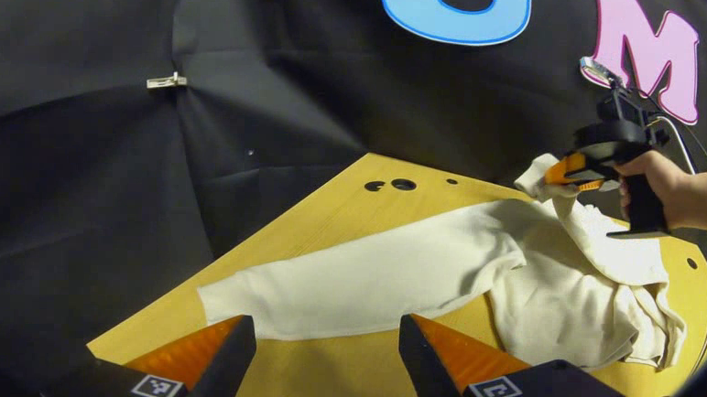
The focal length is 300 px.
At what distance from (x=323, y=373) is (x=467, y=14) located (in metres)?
0.677

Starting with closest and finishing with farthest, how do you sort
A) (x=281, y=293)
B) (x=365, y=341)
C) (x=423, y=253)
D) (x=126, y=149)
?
(x=365, y=341) → (x=281, y=293) → (x=423, y=253) → (x=126, y=149)

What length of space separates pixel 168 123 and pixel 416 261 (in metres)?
0.623

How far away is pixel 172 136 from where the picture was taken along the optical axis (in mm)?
586

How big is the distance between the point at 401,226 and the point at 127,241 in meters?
0.619

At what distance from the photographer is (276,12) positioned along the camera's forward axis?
567 millimetres

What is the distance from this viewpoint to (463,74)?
20.65 inches

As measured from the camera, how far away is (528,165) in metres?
0.589

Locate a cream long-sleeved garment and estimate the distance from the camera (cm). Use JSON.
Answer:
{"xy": [553, 295], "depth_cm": 32.6}

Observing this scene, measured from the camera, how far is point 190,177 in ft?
2.149

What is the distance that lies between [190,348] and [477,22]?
0.647m

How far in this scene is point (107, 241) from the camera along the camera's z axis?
1.617ft

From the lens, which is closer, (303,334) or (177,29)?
(303,334)

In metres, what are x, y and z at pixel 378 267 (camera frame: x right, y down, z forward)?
(0.035, 0.108, 0.393)

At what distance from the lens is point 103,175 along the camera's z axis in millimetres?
462

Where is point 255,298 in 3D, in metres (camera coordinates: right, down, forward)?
(-0.120, 0.142, 0.329)

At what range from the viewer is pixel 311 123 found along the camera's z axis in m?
0.714

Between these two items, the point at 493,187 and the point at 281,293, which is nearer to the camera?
the point at 281,293
